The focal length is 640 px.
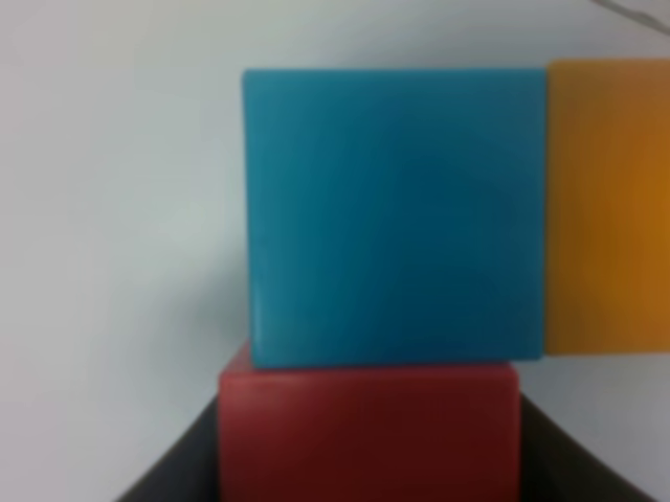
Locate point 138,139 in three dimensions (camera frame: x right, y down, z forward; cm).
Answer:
(-5.7, -3.2, 18.3)

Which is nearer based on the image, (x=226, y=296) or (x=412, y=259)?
(x=412, y=259)

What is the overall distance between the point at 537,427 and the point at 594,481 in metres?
0.017

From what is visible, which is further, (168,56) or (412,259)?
(168,56)

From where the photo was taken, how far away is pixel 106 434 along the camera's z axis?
0.192m

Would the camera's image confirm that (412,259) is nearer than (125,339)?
Yes

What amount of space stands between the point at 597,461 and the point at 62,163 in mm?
158

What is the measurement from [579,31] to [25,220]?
16.6 centimetres

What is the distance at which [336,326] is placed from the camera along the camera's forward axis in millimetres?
100

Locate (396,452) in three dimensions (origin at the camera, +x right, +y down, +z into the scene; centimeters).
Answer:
(0.9, 3.2, 10.1)

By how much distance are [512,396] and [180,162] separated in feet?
0.397

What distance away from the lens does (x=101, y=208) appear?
0.185m

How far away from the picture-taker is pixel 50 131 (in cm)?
18.2

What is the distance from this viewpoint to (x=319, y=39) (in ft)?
0.593

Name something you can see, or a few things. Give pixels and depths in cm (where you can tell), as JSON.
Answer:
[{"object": "orange cube", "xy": [609, 204]}, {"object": "red cube", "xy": [369, 429], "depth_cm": 10.0}, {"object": "blue cube", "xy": [397, 214], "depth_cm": 9.8}]

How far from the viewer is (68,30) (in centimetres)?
18.0

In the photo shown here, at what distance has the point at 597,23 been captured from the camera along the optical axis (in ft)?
0.591

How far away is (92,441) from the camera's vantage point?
0.192 meters
